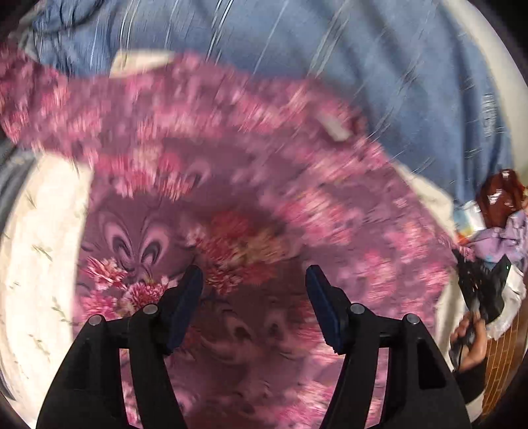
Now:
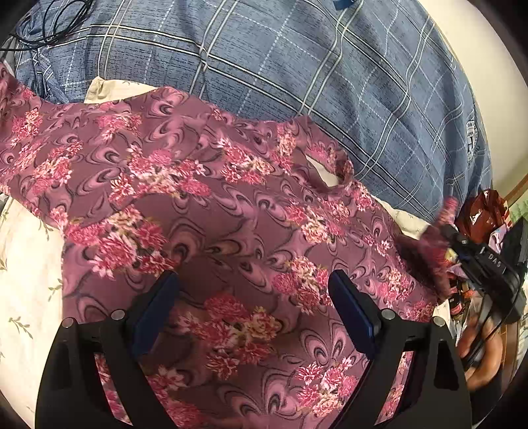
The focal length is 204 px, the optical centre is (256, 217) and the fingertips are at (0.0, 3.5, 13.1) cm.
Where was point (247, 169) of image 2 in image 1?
[259, 121]
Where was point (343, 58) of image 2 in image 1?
[348, 24]
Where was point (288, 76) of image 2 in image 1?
[296, 42]
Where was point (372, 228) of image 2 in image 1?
[385, 185]
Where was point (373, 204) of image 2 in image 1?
[385, 165]
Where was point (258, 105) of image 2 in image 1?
[270, 69]
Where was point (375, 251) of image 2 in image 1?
[390, 203]
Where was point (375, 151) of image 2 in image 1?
[387, 113]
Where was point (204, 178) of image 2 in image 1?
[219, 126]
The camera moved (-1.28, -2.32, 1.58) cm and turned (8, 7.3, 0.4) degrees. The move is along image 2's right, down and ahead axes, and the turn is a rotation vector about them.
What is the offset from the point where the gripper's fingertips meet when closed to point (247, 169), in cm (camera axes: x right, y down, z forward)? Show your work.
In image 1: (259, 121)
Lens distortion: too large to triangulate
Depth by eye ≈ 16.4 cm
Right of the camera = (x - centre x) · depth / focal length = (247 - 256) · 16.4 / 204 = -0.7 cm
Down from the camera = (y - centre y) · depth / focal length = (169 - 217) · 16.4 / 204 = -3.9 cm
From the fingertips = (right, down, depth) - fingertips = (-0.7, -3.9, 16.4) - (0.0, 3.5, 13.1) = (-0.7, -7.4, 3.3) cm
Between the fingers? no
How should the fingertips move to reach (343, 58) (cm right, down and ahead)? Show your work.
In image 1: (348, 24)
Lens distortion: too large to triangulate
Depth by eye ≈ 16.3 cm
Right of the camera ≈ 9.9 cm
Down from the camera ≈ -18.1 cm
From the fingertips = (right, down, depth) - fingertips = (9.9, -18.1, 16.3) - (0.0, 3.5, 13.1) = (9.9, -21.6, 3.2) cm
Between the fingers? no
